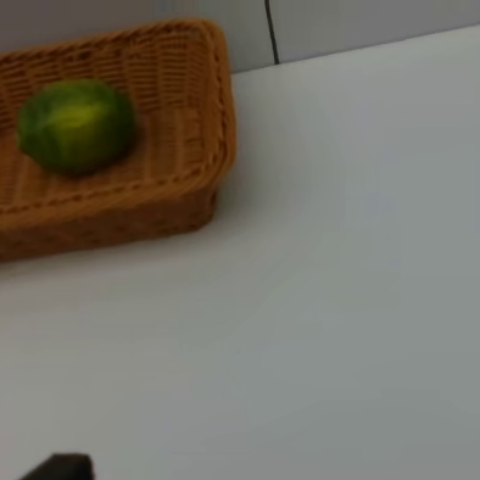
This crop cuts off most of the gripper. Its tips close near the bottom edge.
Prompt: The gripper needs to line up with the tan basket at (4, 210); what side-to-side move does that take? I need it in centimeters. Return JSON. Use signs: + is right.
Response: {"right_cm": -19.6}

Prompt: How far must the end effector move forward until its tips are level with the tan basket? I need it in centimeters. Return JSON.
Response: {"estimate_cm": 36.1}

